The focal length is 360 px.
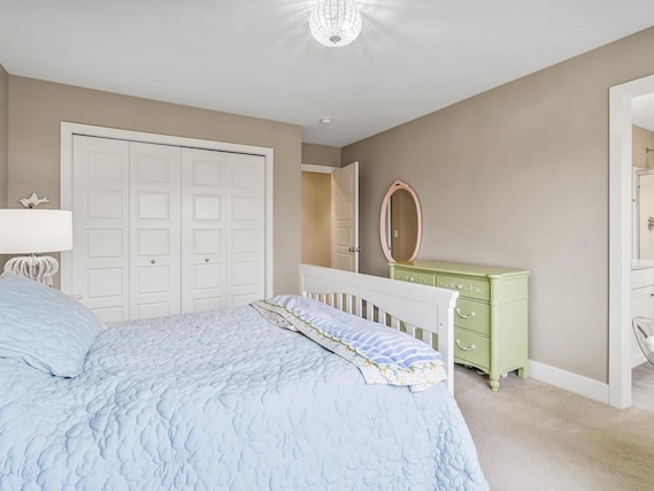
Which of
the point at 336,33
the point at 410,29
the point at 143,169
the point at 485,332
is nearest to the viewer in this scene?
the point at 336,33

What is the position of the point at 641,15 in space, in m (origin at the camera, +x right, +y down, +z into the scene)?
(1.82, -1.33, 2.06)

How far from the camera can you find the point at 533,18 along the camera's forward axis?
207 centimetres

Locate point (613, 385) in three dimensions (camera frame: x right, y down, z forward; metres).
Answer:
(1.90, 0.93, 2.36)

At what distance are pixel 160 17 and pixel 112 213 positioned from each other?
5.92ft

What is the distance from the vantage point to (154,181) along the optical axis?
338 centimetres

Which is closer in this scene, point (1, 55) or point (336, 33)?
point (336, 33)

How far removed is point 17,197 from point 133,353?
2270 millimetres

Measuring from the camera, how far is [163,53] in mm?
2469

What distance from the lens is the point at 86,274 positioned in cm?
310

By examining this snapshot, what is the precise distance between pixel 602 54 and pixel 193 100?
10.6 ft

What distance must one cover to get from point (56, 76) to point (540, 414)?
4297 millimetres

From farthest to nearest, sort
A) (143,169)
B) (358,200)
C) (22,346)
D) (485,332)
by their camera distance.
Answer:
(358,200), (143,169), (485,332), (22,346)

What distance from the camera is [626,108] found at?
2326 mm

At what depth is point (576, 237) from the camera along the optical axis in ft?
8.42

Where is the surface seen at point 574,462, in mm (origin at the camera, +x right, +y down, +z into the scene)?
(1243, 1093, 1794)

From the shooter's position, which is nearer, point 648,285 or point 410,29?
point 410,29

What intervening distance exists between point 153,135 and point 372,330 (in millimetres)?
2895

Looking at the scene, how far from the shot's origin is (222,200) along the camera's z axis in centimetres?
371

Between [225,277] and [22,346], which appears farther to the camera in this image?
[225,277]

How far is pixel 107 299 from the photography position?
319 centimetres

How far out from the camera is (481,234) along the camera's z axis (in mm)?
3231

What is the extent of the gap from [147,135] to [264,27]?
5.69 ft
